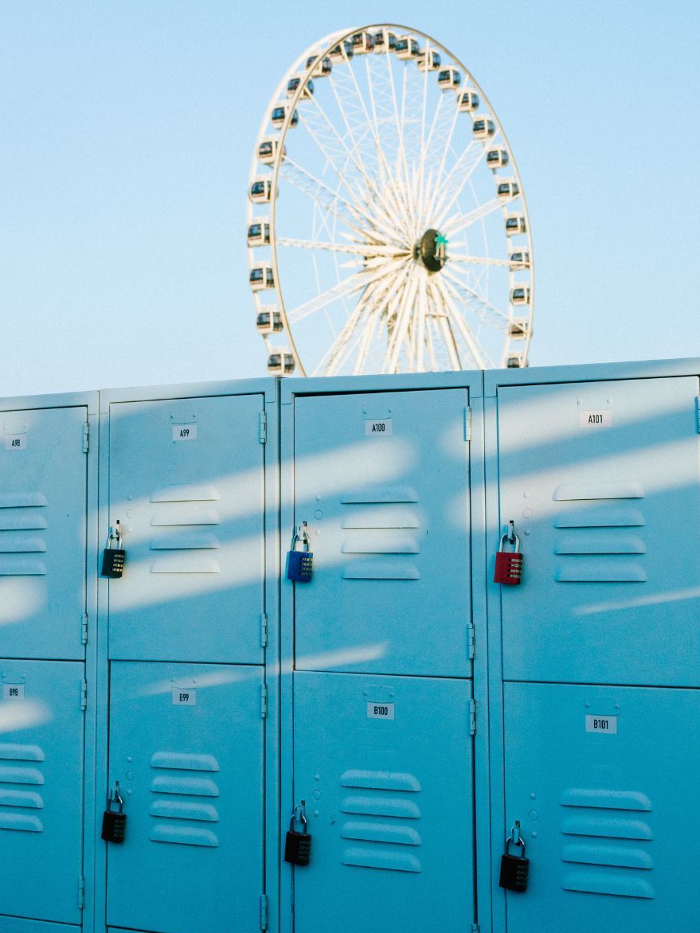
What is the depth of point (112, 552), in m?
3.652
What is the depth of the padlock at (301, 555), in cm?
343.0
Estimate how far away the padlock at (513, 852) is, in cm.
316.2
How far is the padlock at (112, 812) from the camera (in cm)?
360.2
